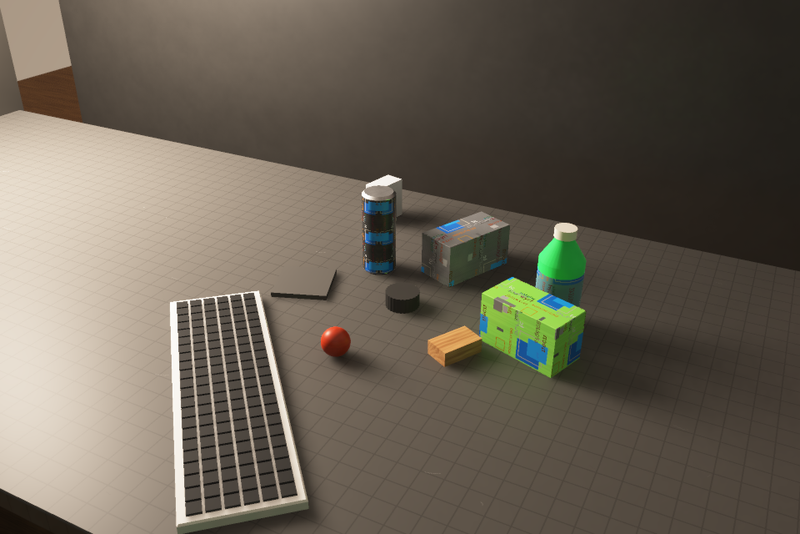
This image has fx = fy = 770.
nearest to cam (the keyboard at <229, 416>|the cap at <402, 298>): The keyboard.
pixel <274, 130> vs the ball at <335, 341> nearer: The ball at <335, 341>.
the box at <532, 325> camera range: 98.2 cm.
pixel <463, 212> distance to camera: 143.1 cm.
